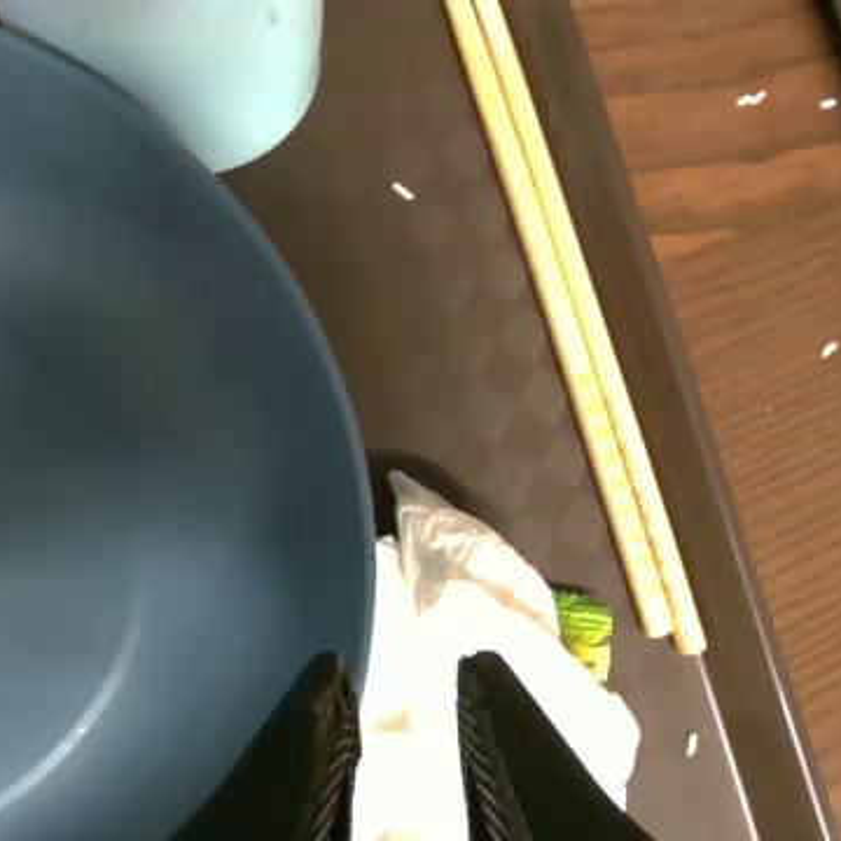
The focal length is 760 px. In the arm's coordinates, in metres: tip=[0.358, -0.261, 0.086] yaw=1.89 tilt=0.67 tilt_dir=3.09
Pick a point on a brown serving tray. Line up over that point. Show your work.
Brown serving tray: at (409, 267)
Where the gripper would land: (324, 638)
Offset right in the image: about 0.025 m
Offset up in the image: about 0.089 m
Image right, in the arm's axes = (cos(yaw), sin(yaw)) = (cos(1.89), sin(1.89)) = (-0.314, 0.949)
Image up, in the arm's axes = (-sin(yaw), cos(yaw)) = (-0.949, -0.314)
Move = offset right * image right + offset up * image up = 0.025 * (-0.314, 0.949) + 0.089 * (-0.949, -0.314) = (-0.092, -0.004) m
New position = tip + move = (0.358, -0.261) + (-0.092, -0.004) = (0.266, -0.265) m
Distance to move = sqrt((-0.092)^2 + (-0.004)^2) = 0.092 m
Lined up already (within 0.02 m)? 0.092 >= 0.02, so no
